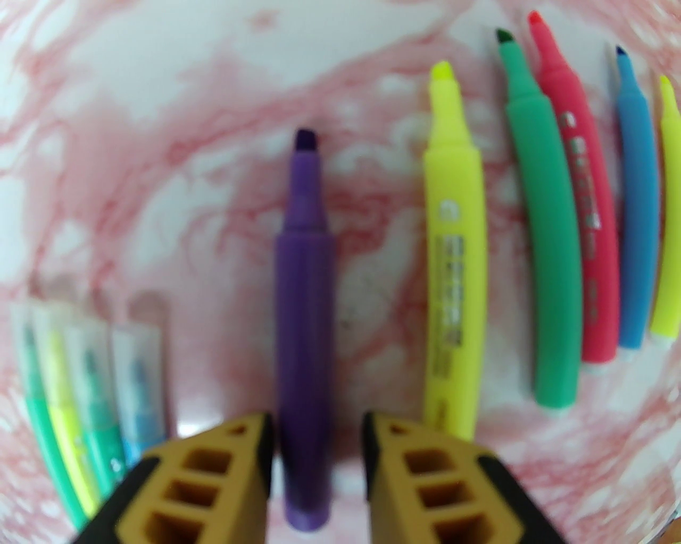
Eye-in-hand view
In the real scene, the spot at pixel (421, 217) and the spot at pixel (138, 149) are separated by eight centimetres, point to point.
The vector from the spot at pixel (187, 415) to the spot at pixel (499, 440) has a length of ten centimetres.
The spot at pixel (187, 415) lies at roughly ten centimetres from the camera.
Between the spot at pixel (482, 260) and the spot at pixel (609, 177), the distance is seven centimetres.
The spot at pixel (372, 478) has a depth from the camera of eight centimetres.
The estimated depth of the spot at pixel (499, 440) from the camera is ten centimetres.
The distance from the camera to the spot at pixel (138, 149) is nine centimetres.
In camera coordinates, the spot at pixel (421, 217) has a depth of nine centimetres.
